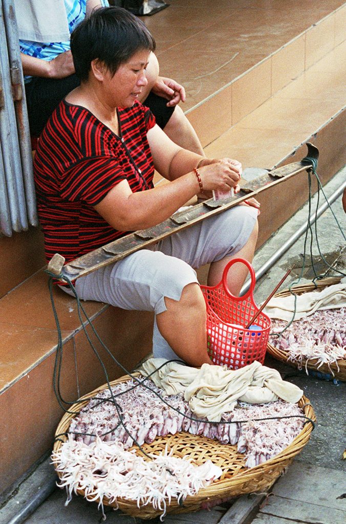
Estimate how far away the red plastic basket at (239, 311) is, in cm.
272.7
